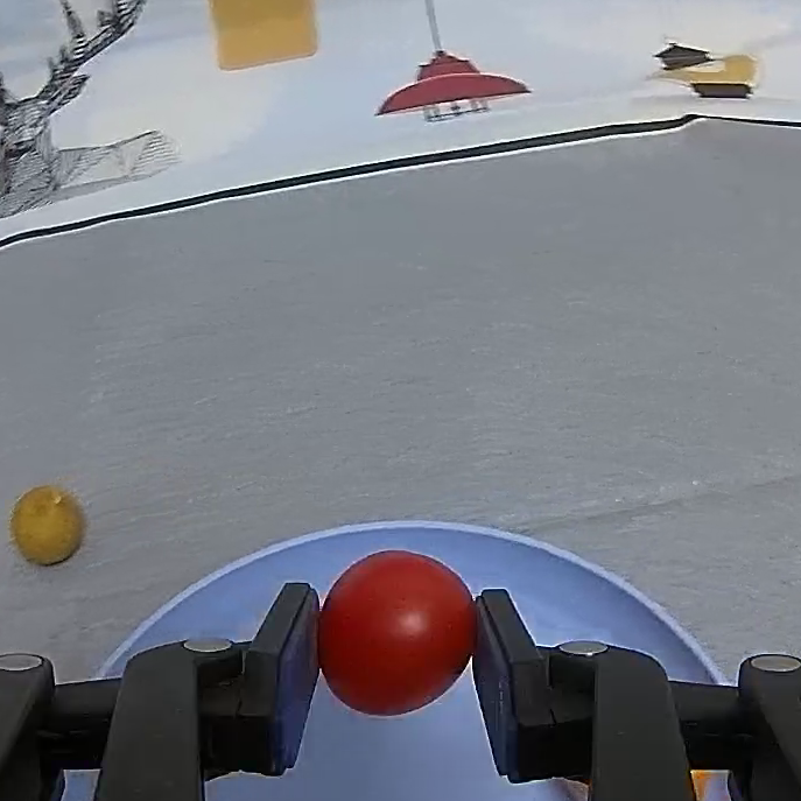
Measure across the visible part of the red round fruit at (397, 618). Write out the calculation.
Physical span: about 2.6 cm
Opposite edges: (397, 552), (397, 715)
Span in the image = 715 - 552 = 163 px
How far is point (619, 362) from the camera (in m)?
0.33
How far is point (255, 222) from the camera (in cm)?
41.1
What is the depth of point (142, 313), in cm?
38.1
